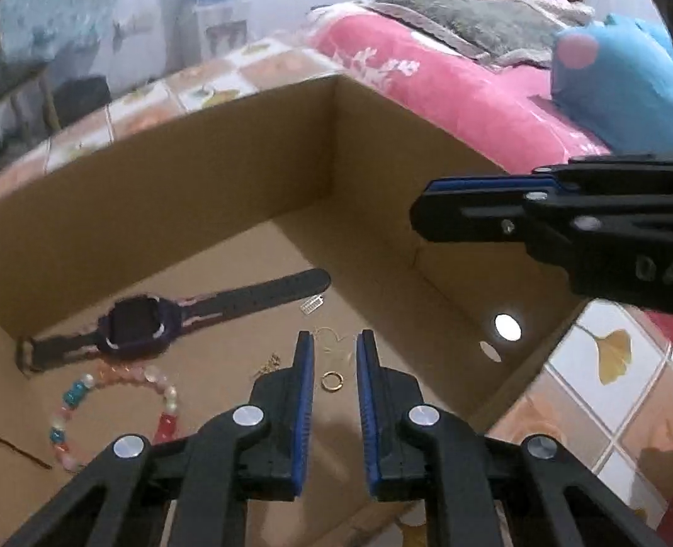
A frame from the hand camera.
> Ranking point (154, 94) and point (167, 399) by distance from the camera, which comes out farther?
point (154, 94)
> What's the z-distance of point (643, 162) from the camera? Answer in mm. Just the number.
113
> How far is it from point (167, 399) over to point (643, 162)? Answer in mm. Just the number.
264
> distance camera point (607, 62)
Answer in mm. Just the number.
347
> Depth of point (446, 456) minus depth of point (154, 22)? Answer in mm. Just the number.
-1248
